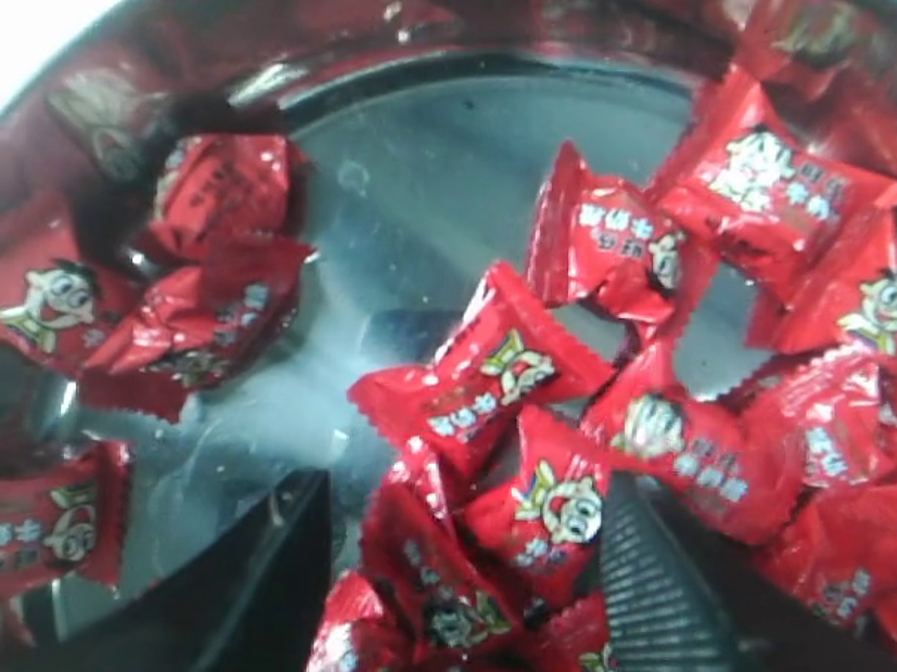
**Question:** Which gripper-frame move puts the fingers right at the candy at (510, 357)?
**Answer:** right 0.7 centimeters, up 2.2 centimeters, forward 1.6 centimeters

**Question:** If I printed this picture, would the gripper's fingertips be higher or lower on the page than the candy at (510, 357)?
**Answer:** lower

